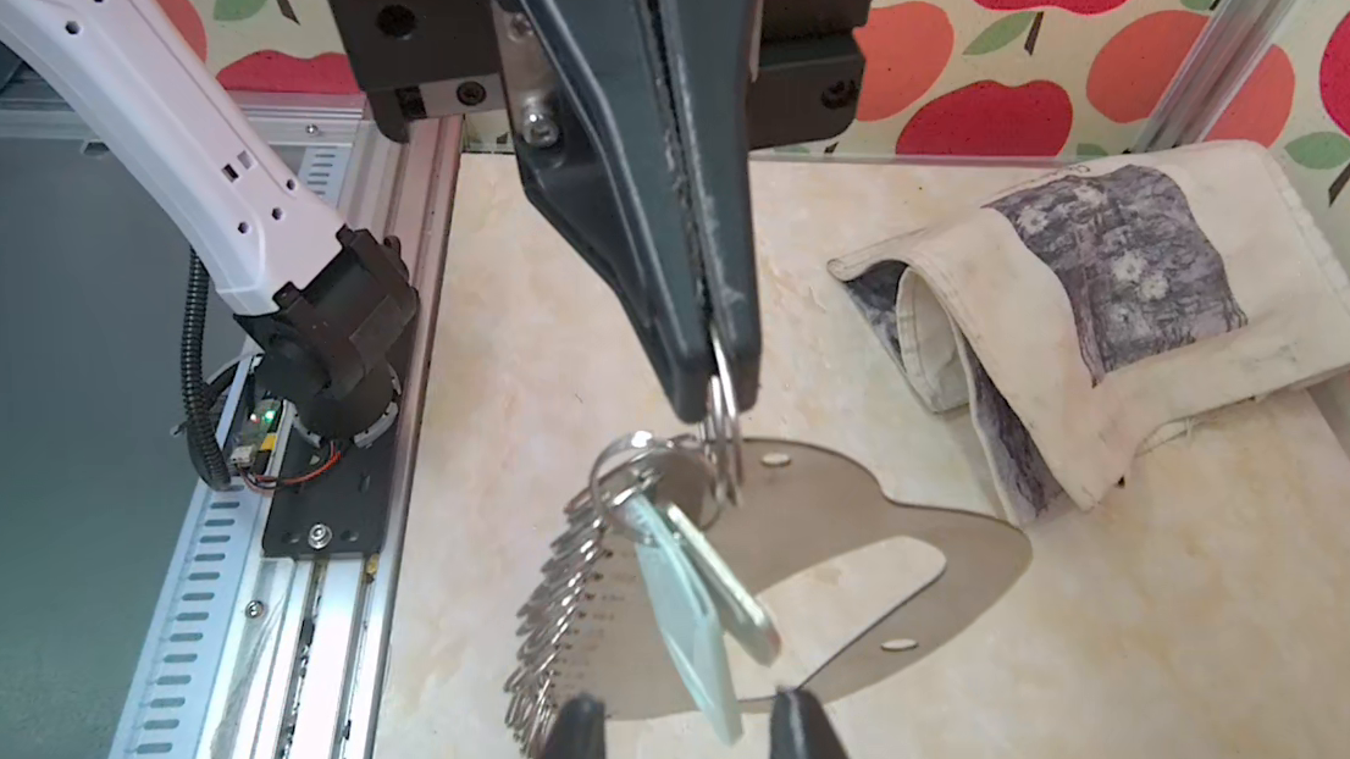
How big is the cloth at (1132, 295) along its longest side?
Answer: roughly 0.351 m
